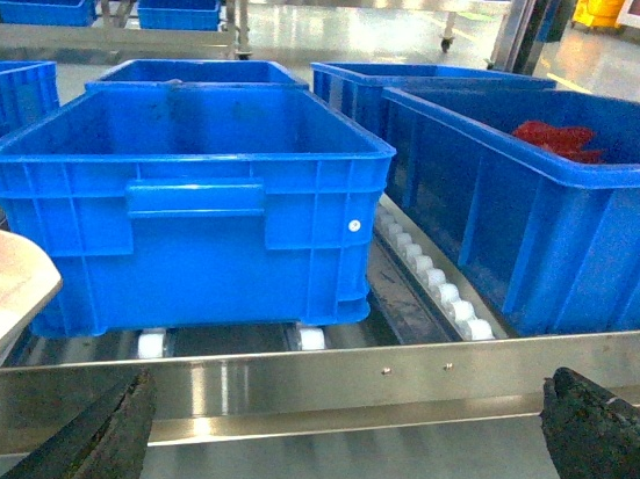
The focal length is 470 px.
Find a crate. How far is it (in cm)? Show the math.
Pixel: (215, 205)
Endpoints: (8, 216), (378, 199)
Span in the image = √((378 − 8)² + (216 − 199)²) = 370 px
True span ≈ 29.1 cm
Depth = focal length × true span / span in the image = 470 × 29.1 / 370 = 37.0 cm
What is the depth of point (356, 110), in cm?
84.1
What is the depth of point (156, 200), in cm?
34.0
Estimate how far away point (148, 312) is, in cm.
41.1
